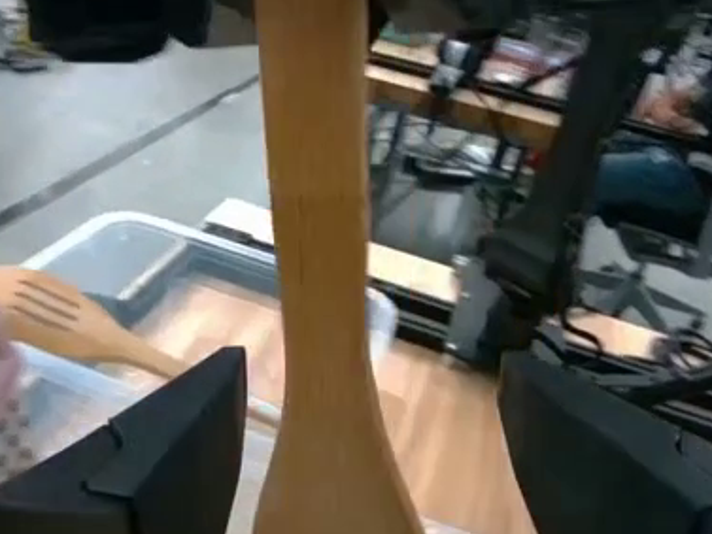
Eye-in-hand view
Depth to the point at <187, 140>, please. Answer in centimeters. It's 342.8 cm away.
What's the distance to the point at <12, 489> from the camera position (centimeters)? Around 5.8 cm.
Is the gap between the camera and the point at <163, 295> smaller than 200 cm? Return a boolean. True
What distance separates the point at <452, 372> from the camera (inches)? Somewhere near 27.0 in.
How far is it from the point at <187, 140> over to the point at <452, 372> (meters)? It comes to 3.055 m.
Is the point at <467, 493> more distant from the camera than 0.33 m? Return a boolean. True
